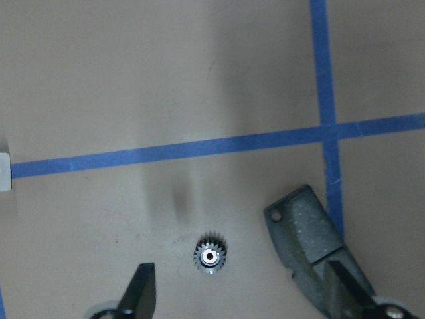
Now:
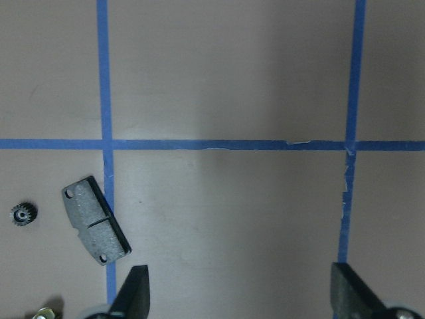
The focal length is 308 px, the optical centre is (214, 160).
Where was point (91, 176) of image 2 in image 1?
[307, 185]
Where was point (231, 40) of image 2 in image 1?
out of view
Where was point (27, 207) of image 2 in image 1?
[217, 243]
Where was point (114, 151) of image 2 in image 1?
[341, 141]
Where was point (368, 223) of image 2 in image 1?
out of view
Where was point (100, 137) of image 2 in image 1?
[318, 123]
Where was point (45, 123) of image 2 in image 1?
[232, 112]
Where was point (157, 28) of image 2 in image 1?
out of view
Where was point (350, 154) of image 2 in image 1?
out of view
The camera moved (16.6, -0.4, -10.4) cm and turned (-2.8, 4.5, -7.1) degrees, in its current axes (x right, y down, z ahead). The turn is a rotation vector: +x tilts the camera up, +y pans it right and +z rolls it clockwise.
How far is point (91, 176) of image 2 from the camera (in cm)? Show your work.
In image 1: (307, 185)
Lens distortion: small
With the camera's turn undone = (307, 185) rotated by (2.8, -4.5, 7.1) degrees = (278, 179)
Shift in x = 278 - 91 = 187 px
Pixels from centre = 278 - 214 = 64 px
Depth = (focal length * move right - pixels from centre * move ahead) / shift = (308 * 16.6 - 64 * (-10.4)) / 187 = (5112.8 - (-665.6)) / 187 = 5778.4 / 187 = 30.9 cm
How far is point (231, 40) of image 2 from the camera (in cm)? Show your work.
In image 1: out of view, so can't triangulate
Estimated depth ~ 29.2 cm
